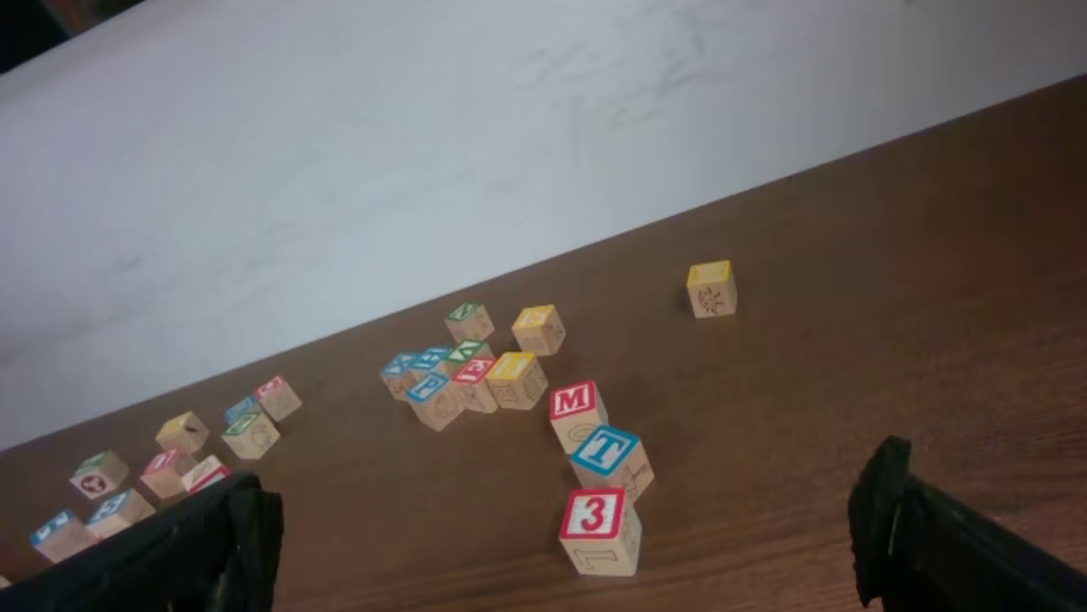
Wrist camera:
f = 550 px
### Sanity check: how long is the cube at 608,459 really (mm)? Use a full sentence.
The span of the cube at 608,459 along its longest direction is 46mm.

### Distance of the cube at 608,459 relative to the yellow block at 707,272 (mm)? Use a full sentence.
distance from the yellow block at 707,272 to the cube at 608,459 is roughly 190mm

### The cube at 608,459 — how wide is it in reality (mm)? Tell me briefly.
The cube at 608,459 measures 32mm across.

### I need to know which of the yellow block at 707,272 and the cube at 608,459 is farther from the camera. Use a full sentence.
Between the cube at 608,459 and the yellow block at 707,272, the one that lies farther from the camera is the yellow block.

